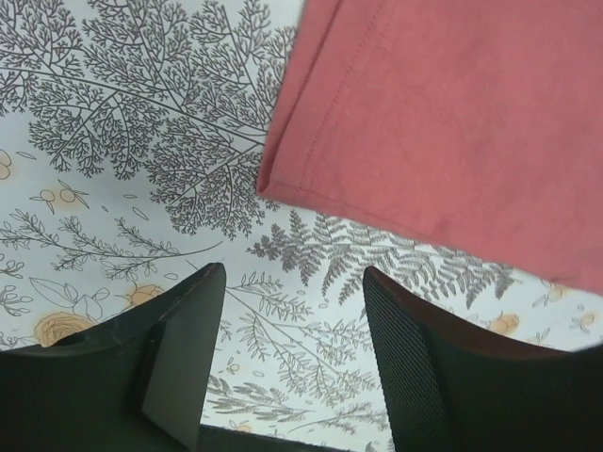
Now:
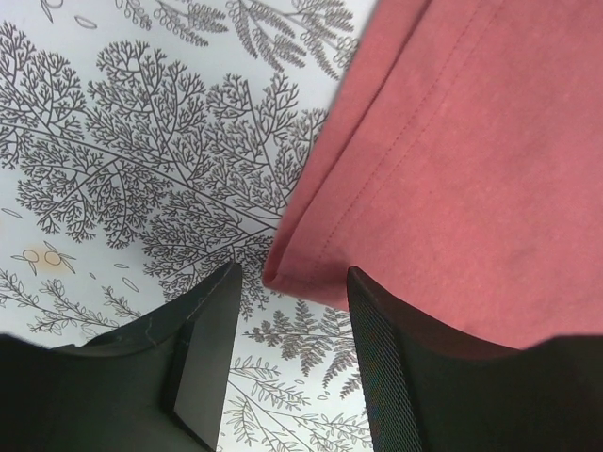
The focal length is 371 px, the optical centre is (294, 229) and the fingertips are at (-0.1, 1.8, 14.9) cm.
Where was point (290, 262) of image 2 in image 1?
[279, 174]
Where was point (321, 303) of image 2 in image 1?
[311, 210]
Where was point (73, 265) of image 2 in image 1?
[87, 200]
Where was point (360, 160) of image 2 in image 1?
[330, 70]
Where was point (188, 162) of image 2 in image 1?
[180, 89]
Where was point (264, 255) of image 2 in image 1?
[256, 171]
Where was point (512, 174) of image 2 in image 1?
[463, 70]
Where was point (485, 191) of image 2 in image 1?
[443, 88]
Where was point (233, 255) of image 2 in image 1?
[228, 174]
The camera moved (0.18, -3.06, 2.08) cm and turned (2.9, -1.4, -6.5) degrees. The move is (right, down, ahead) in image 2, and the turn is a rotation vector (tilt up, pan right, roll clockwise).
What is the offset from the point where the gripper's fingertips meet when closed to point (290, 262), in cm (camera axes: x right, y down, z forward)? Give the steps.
Match in image 1: (279, 174)
Lens distortion: small
With the camera's turn undone = (279, 174) rotated by (-2.9, 1.4, 6.5) degrees = (293, 192)
Disparity in y = 192 - 262 = -70 px
Pixels from centre = 192 - 229 = -37 px
Depth = (focal length * move down - pixels from centre * move ahead) / disparity = (371 * (-3.06) - (-37) * 2.08) / (-70) = (-1135.26 - (-76.96)) / (-70) = -1058.3 / (-70) = 15.1 cm
Right of the camera = (x - centre x) * depth / focal length = (290 - 294) * 15.1 / 371 = -0.2 cm
Down from the camera = (y - centre y) * depth / focal length = (262 - 229) * 15.1 / 371 = 1.3 cm
From the fingertips = (right, down, depth) - fingertips = (-0.2, 1.3, 15.1) - (-0.1, 1.8, 14.9) = (-0.1, -0.5, 0.2) cm
Is that point where the fingertips would close? yes
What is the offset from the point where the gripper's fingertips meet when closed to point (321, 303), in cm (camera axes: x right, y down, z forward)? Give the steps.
Match in image 1: (311, 210)
Lens distortion: small
With the camera's turn undone = (311, 210) rotated by (-2.9, 1.4, 6.5) degrees = (321, 231)
Disparity in y = 231 - 303 = -72 px
Pixels from centre = 231 - 229 = 2 px
Depth = (focal length * move down - pixels from centre * move ahead) / disparity = (371 * (-3.06) - 2 * 2.08) / (-72) = (-1135.26 - 4.16) / (-72) = -1139.42 / (-72) = 15.8 cm
Right of the camera = (x - centre x) * depth / focal length = (321 - 294) * 15.8 / 371 = 1.1 cm
Down from the camera = (y - centre y) * depth / focal length = (303 - 229) * 15.8 / 371 = 3.2 cm
From the fingertips = (right, down, depth) - fingertips = (1.1, 3.2, 15.8) - (-0.1, 1.8, 14.9) = (1.2, 1.4, 0.9) cm
Is that point where the fingertips would close? maybe
